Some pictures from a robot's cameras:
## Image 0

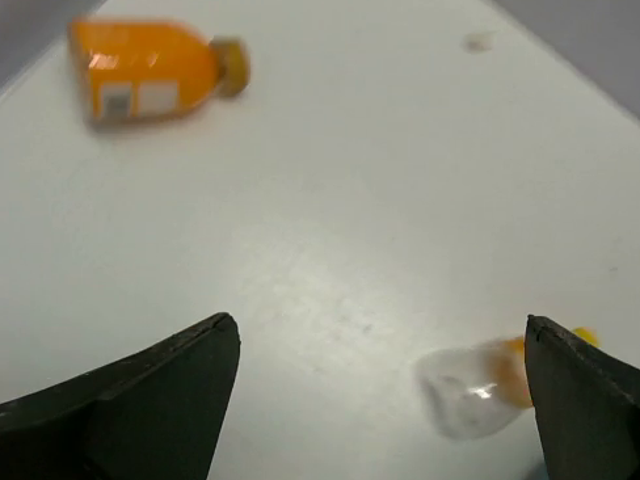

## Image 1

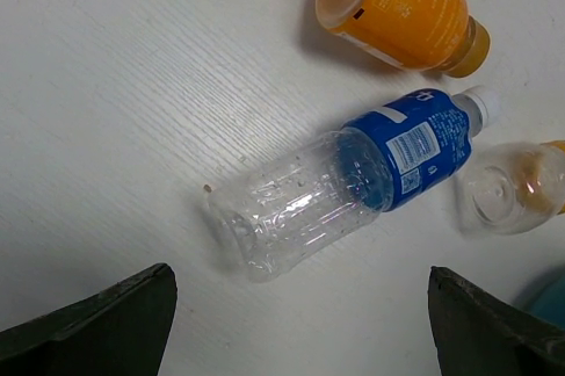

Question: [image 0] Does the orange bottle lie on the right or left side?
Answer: left

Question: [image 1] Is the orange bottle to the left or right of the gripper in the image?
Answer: right

